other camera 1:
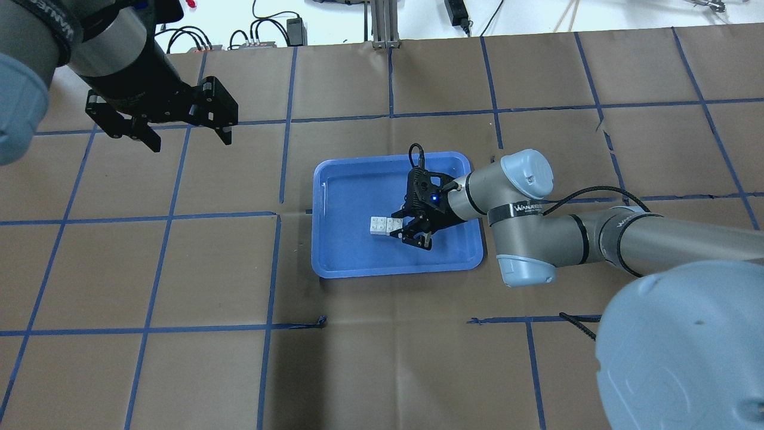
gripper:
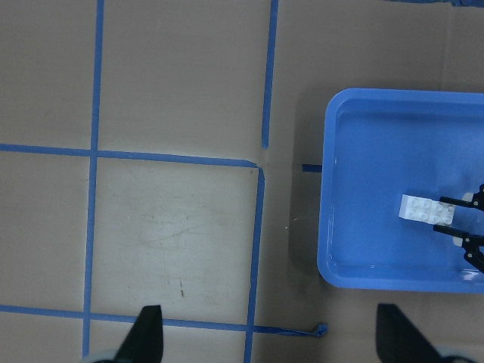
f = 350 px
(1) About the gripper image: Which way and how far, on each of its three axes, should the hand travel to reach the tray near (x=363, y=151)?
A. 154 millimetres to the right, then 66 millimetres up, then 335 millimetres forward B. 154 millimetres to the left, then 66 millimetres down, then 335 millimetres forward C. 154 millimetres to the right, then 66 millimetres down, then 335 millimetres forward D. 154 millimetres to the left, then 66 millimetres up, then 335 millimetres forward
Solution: A.
